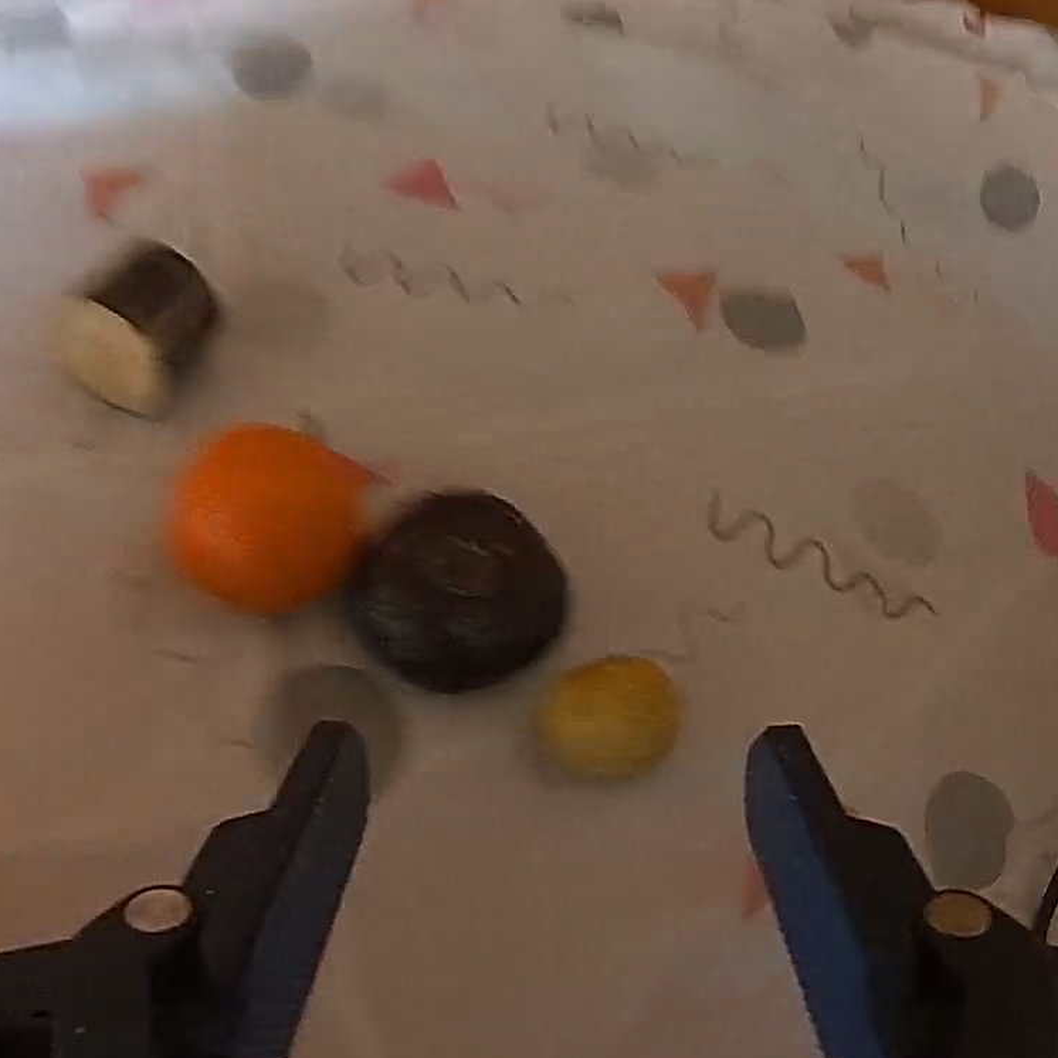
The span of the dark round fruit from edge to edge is 4.1 cm.
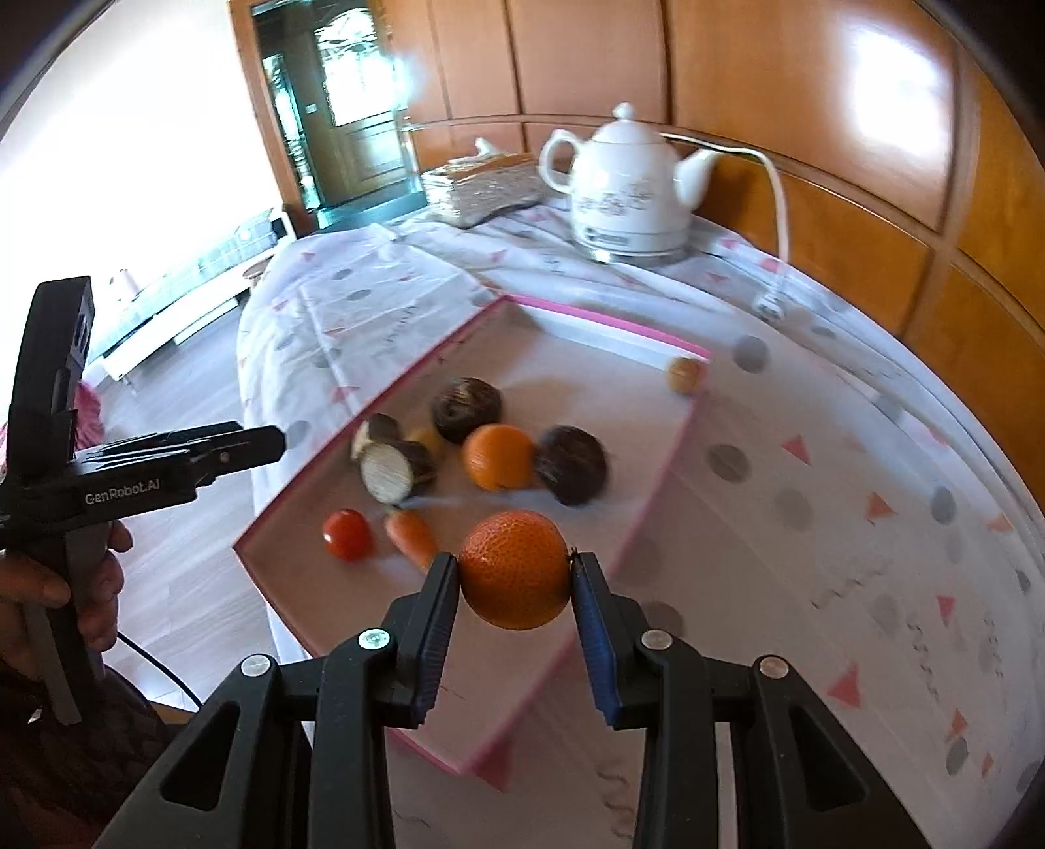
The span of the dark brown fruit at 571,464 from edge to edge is 3.9 cm.
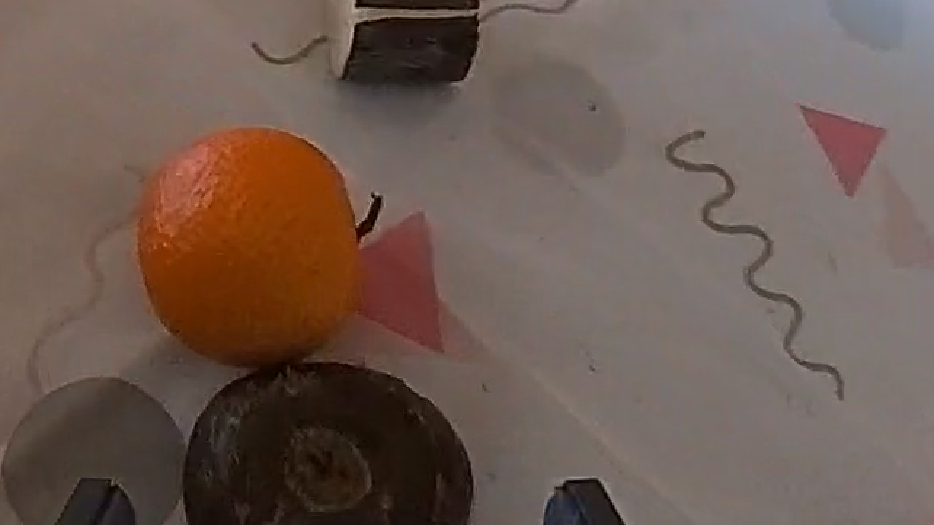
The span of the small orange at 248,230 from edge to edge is 3.4 cm.
